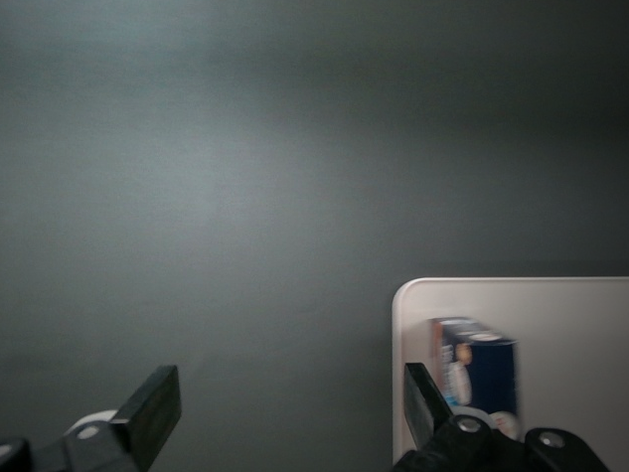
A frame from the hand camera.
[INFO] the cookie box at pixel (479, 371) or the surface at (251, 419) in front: the cookie box at pixel (479, 371)
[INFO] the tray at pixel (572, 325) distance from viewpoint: 45.6 centimetres
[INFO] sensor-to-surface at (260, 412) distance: 47.0 centimetres
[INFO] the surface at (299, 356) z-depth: 47.1 centimetres
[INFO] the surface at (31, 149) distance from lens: 49.2 centimetres
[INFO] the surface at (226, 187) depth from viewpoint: 48.1 centimetres
